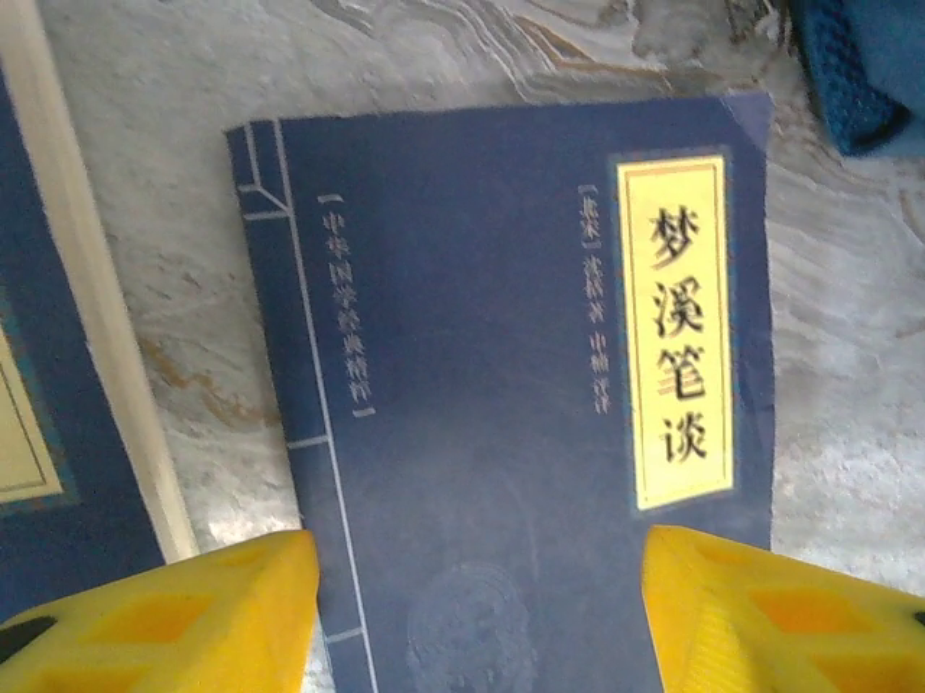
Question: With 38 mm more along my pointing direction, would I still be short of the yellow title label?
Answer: Yep.

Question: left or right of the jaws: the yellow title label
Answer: Right.

